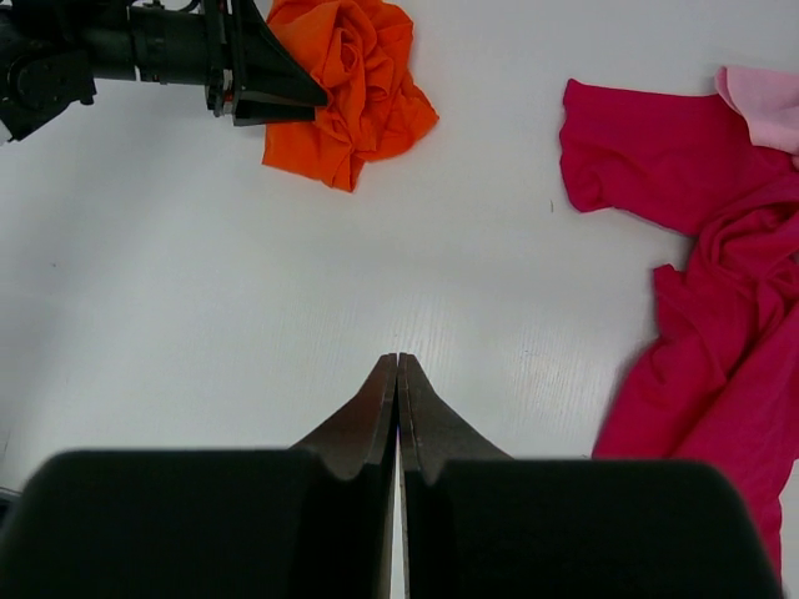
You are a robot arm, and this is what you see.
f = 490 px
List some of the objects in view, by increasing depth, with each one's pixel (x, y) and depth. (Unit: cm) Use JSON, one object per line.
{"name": "pink cloth", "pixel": [768, 101], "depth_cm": 41.0}
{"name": "pink cloth", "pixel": [718, 386], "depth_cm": 41.5}
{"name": "orange cloth", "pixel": [357, 51], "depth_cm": 44.9}

